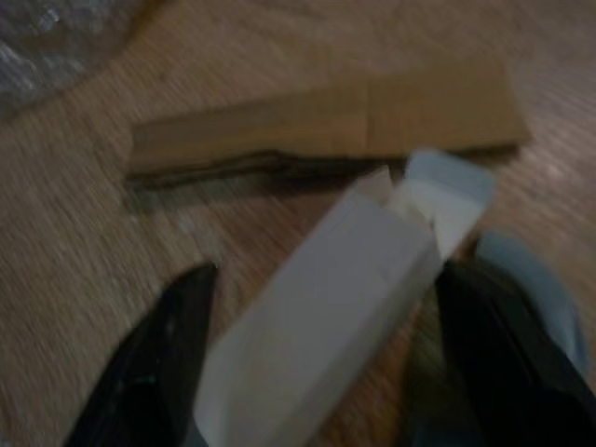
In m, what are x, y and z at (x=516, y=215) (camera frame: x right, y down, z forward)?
(0.069, -0.002, 0.119)

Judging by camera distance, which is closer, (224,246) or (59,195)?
(224,246)

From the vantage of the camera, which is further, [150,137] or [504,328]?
[150,137]

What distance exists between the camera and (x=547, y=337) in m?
0.07

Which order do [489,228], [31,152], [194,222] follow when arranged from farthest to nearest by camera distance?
[31,152] > [194,222] > [489,228]

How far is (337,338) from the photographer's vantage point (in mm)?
87

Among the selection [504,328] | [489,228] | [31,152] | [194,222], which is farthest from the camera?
[31,152]

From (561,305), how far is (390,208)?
48 mm

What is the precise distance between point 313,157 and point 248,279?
0.155ft

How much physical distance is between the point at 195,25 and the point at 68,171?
89mm

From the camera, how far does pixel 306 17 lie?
0.557 feet

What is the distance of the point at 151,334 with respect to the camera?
0.07 meters

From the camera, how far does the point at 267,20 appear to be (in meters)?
0.17

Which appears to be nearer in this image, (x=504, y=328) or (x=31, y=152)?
(x=504, y=328)

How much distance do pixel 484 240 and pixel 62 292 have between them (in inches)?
5.66

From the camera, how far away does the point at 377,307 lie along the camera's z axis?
0.09 m

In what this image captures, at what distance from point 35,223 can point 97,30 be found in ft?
0.29

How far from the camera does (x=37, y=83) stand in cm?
17.2

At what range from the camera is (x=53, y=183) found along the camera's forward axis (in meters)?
0.16

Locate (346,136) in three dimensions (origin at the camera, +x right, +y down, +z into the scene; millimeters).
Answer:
(17, -29, 132)

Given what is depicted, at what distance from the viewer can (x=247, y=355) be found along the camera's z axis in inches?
3.69

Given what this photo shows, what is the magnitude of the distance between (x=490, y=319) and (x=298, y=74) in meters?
0.12

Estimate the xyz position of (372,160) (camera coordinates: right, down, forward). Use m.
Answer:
(0.026, -0.020, 0.128)
